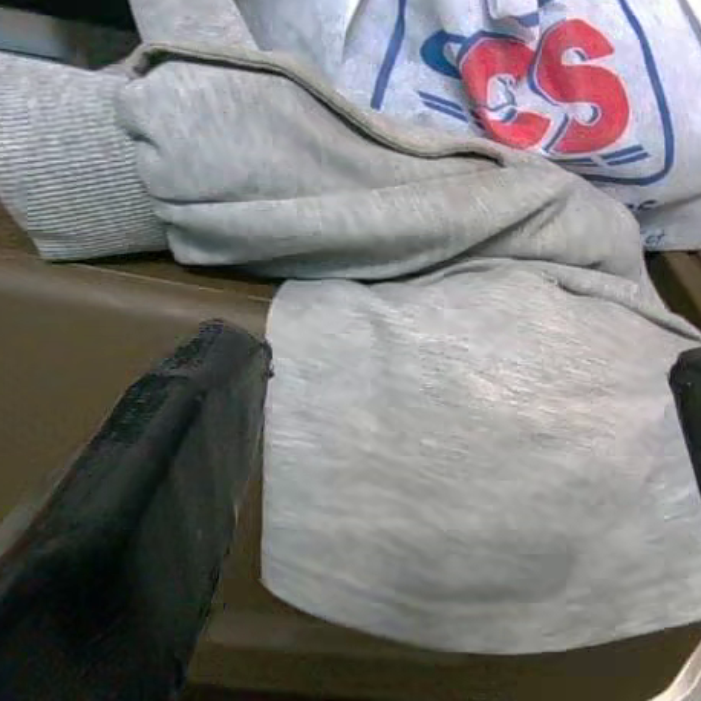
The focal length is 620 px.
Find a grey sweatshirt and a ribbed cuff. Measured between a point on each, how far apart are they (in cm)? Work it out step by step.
Grey sweatshirt: at (435, 427), depth ≈ 22.2 cm
Ribbed cuff: at (60, 156), depth ≈ 20.3 cm
Gap in the image plane ≈ 15.6 cm
Depth gap = 22.2 - 20.3 = 1.9 cm
Total distance = √(gap in the image plane² + depth gap²) = √(15.6² + 1.9²) = 15.7 cm
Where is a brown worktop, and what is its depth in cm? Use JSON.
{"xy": [69, 351], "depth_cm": 22.8}
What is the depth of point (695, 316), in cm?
31.9
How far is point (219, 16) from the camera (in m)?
0.276
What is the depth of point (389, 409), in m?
0.225
